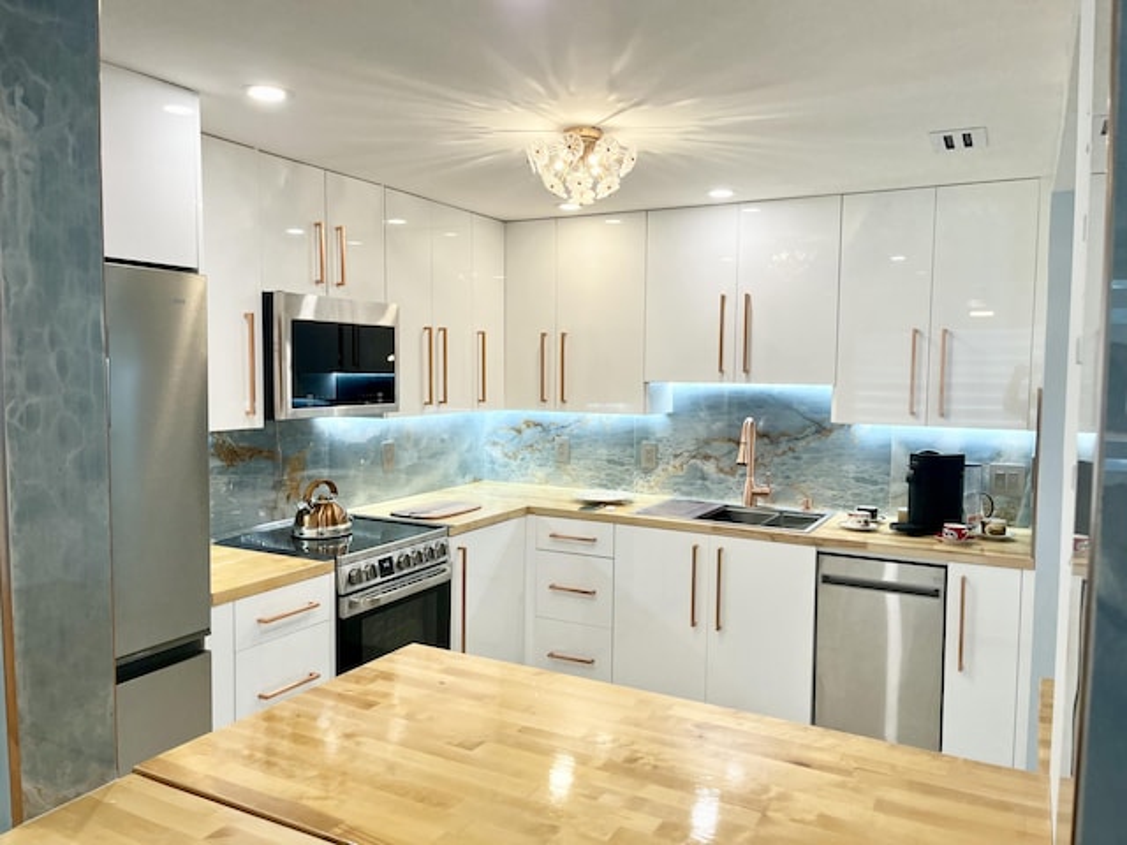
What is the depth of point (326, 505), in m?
3.164
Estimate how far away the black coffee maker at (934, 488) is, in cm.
332.0
